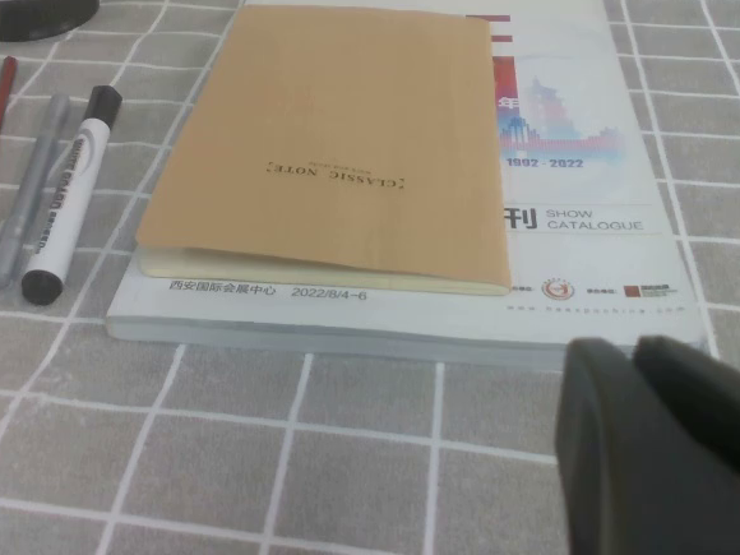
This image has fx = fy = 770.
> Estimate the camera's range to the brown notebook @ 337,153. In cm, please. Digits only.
34.2
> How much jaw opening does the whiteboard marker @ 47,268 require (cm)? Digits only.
1.4
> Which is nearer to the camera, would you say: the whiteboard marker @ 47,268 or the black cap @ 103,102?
whiteboard marker
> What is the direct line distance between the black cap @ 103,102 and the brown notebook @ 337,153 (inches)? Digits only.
5.3
